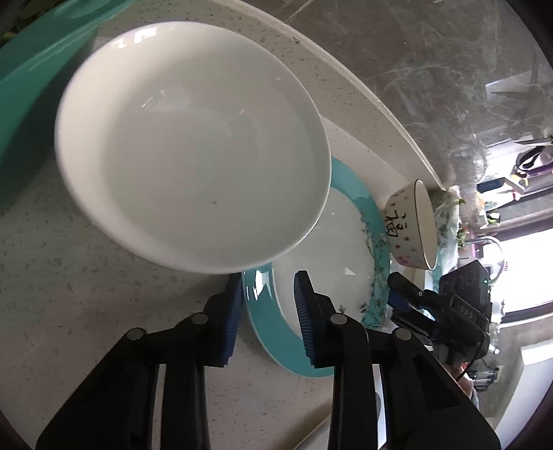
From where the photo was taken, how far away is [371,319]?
19.5 cm

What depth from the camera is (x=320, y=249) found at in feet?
0.530

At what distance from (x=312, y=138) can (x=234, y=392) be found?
6.10 inches

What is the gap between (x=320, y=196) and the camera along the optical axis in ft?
0.303

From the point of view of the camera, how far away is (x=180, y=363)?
54 mm

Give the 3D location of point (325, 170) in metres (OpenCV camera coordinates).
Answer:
(0.023, -0.025, 0.098)

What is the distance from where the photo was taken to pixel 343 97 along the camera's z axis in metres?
0.170

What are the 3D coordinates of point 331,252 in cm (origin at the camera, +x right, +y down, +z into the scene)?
(4.3, 2.1, 16.7)

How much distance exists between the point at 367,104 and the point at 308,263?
16.2 cm

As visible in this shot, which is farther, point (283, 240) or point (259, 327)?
point (259, 327)

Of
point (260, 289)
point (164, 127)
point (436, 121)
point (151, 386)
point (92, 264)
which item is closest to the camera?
point (151, 386)

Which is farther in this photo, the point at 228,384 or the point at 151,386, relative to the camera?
the point at 228,384

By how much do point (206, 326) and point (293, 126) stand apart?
0.102 meters

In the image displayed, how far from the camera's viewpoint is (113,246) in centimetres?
8.2

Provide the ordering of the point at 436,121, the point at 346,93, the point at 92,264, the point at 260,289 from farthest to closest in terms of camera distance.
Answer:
the point at 436,121 → the point at 346,93 → the point at 260,289 → the point at 92,264

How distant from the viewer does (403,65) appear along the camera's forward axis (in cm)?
12.9

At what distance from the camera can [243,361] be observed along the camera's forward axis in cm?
11.2

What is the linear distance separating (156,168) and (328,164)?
0.086 m

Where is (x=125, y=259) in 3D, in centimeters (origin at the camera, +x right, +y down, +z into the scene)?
(-7.3, 1.7, 8.5)

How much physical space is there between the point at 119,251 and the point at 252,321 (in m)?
0.081

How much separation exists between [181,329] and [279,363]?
0.080 metres

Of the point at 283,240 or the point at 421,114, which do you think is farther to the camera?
the point at 421,114

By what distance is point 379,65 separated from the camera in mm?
136
